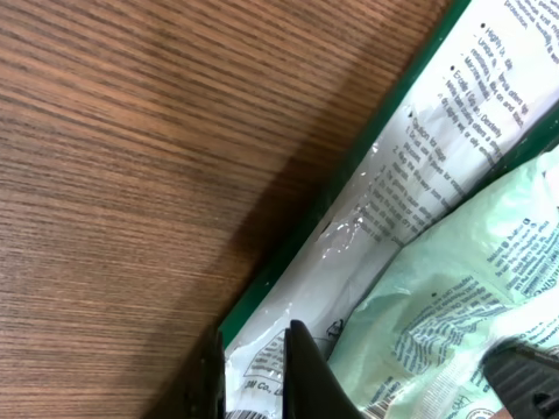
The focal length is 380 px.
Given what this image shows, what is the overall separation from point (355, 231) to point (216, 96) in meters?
0.07

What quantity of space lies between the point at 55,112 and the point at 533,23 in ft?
0.49

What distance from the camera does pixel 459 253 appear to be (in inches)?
5.12

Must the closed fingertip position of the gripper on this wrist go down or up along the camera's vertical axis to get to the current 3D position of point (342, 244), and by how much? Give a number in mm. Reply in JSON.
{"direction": "up", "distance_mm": 22}

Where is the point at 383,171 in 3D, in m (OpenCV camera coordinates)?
(0.035, -0.013, 0.129)

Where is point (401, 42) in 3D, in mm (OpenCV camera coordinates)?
(40, -55, 125)

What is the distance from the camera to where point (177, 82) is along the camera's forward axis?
4.08 inches

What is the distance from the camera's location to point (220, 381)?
75 millimetres

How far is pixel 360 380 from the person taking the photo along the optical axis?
0.13 meters

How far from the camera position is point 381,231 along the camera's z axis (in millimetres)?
136

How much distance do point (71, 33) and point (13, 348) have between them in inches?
3.74

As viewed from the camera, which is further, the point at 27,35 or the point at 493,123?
the point at 493,123

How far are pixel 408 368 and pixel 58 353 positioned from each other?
0.12 metres

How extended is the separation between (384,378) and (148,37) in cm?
13.1

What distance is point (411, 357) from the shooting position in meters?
0.13

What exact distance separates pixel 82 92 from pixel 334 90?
0.07 metres

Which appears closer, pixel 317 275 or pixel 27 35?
pixel 27 35

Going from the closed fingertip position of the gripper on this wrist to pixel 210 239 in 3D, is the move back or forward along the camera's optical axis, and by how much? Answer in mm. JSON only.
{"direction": "forward", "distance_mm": 29}

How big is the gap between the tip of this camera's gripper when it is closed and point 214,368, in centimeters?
2.4

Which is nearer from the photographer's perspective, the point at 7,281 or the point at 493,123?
the point at 7,281

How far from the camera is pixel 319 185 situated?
13.2 cm

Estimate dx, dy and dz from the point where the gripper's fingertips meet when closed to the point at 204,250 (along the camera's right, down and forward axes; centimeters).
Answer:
(-1.8, -2.0, 3.0)

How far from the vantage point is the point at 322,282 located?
13.5 cm

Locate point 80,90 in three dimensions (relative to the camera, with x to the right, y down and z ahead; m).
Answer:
(-0.052, -0.031, 0.095)

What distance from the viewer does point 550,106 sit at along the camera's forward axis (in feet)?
0.46
